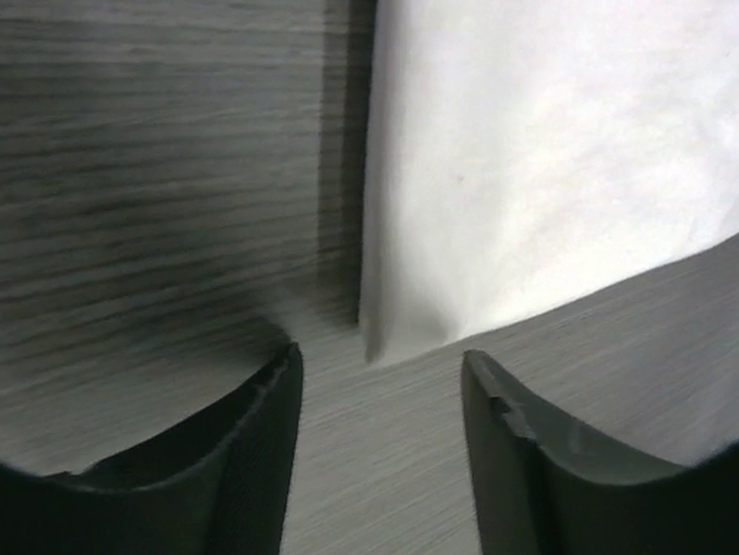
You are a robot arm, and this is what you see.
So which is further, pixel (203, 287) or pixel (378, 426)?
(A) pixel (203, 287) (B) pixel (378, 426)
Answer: B
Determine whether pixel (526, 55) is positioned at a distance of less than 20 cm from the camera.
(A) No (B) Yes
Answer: B
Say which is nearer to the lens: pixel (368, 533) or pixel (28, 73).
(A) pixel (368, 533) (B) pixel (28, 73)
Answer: B
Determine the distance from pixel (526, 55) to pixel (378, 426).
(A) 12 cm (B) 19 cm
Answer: A
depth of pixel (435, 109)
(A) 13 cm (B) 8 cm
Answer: A
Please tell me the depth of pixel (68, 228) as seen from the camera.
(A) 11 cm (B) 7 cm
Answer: A
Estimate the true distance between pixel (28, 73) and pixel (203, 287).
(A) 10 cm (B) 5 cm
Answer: B
